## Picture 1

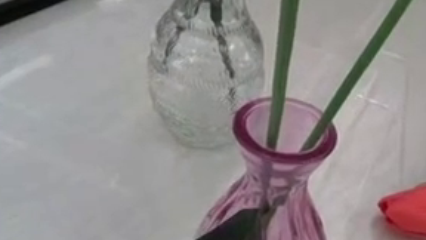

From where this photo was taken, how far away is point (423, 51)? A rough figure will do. Looks like 466 millimeters.
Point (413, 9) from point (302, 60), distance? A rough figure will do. approx 205 millimeters
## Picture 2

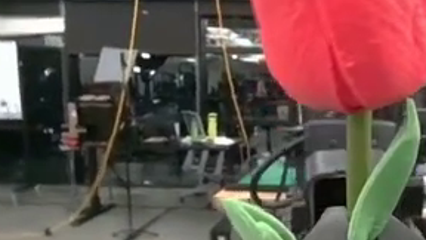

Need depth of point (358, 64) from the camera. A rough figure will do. 82 millimeters.
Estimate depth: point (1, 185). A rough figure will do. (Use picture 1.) The camera is 295 millimeters from point (1, 185).
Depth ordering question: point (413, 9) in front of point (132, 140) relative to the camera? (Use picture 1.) no
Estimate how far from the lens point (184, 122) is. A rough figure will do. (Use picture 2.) 4801 millimeters, roughly.
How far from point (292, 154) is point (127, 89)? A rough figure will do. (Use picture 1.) Looks like 234 millimeters.
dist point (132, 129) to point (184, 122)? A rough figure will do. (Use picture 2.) Around 478 millimeters, point to point.
